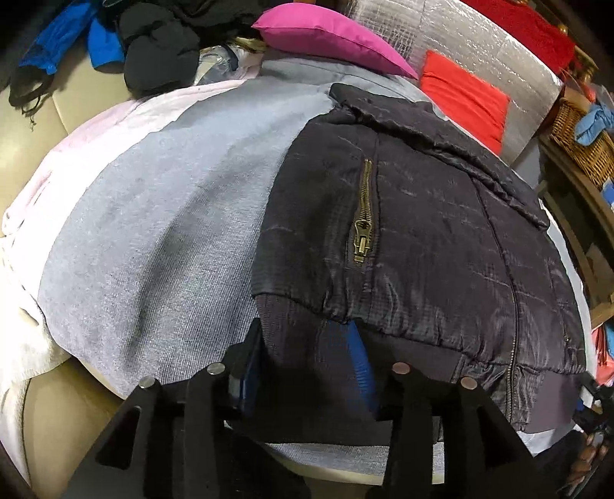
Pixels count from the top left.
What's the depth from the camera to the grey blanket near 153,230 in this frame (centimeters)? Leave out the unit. 14.4
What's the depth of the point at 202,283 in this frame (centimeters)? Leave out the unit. 13.1
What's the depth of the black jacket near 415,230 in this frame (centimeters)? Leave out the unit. 16.6
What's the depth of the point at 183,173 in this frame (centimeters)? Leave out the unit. 18.3
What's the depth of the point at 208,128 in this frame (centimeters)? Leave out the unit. 23.9
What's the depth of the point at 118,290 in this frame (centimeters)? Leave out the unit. 11.7
